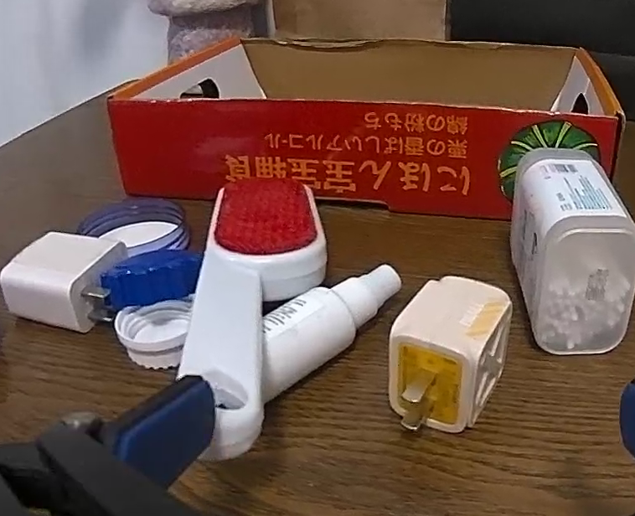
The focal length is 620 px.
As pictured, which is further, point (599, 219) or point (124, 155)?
point (124, 155)

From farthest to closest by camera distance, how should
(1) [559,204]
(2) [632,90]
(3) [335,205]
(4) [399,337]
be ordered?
(2) [632,90], (3) [335,205], (1) [559,204], (4) [399,337]

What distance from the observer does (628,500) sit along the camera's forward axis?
6.91 inches

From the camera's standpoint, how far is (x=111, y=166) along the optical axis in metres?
0.486

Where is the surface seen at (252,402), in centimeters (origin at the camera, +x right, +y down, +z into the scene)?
(-1.9, 4.0, 17.1)

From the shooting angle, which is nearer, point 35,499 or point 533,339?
point 35,499

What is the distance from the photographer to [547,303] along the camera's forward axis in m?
0.236

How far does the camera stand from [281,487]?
0.656 feet

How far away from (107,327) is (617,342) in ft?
0.758

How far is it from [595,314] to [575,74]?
312mm

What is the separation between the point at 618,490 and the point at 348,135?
24.4 cm

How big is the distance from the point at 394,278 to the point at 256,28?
0.531 meters

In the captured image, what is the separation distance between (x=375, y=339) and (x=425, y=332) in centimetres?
6.4

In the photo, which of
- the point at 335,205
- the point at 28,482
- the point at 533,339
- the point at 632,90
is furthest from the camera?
the point at 632,90

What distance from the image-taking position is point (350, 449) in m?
0.213

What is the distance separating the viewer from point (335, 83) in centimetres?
57.3

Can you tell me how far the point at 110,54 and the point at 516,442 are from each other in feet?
2.586

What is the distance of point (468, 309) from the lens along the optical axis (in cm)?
21.3

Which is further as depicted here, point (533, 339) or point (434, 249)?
point (434, 249)

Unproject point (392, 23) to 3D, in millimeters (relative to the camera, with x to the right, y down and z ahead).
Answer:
(71, -238, 598)

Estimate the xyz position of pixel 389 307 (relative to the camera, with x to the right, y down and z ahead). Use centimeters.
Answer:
(3.3, 2.3, 28.6)

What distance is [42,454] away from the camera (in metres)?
0.084

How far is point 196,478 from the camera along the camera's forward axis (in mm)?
205
